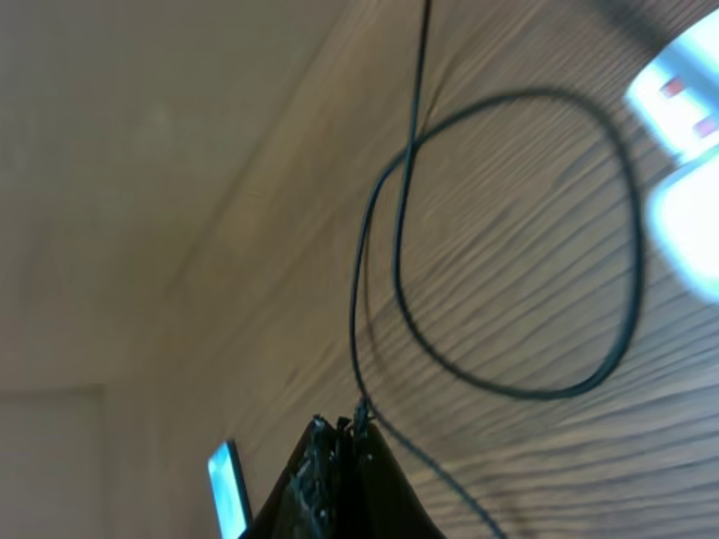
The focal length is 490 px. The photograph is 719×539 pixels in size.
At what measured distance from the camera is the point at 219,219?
63.0cm

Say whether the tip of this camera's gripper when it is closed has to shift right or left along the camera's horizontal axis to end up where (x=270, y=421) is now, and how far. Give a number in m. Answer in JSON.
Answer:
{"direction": "left", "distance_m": 0.090}

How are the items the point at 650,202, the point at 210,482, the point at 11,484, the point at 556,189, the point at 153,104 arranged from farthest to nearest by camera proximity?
1. the point at 11,484
2. the point at 210,482
3. the point at 153,104
4. the point at 556,189
5. the point at 650,202

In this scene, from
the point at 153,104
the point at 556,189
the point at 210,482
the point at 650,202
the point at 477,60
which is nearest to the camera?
the point at 650,202

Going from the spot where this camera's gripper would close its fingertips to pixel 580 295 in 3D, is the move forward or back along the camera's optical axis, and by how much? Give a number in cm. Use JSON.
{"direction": "forward", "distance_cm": 15.9}

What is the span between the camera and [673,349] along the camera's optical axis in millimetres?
220

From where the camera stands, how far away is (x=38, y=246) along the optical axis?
61.0 cm

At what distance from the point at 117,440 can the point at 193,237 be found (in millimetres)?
559

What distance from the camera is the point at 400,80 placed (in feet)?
1.22

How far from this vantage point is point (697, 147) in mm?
194

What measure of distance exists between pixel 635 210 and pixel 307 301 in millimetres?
291

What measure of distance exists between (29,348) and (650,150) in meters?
0.96

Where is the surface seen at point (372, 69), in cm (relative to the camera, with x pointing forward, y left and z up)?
(39.9, -1.0, 16.4)

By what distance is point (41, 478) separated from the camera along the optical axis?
999 mm

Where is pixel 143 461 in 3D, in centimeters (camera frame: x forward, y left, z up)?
(83.1, 37.4, -33.3)

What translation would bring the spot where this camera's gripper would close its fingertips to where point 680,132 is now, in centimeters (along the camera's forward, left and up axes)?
(10.3, -13.3, 9.0)

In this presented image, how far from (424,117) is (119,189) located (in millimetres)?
388

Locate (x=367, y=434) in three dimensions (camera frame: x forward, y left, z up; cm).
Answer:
(8.3, -0.1, -2.8)

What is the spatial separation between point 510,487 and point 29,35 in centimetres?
48.2

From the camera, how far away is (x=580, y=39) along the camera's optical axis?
0.26 m

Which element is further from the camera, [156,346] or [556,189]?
[156,346]

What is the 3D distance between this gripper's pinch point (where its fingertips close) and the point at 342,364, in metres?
0.32

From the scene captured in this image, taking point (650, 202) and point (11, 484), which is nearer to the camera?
point (650, 202)

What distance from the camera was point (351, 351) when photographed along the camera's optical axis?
1.308ft

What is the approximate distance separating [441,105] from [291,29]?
18.7 cm

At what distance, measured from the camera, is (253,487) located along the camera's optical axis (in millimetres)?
516

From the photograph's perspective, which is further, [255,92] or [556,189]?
[255,92]
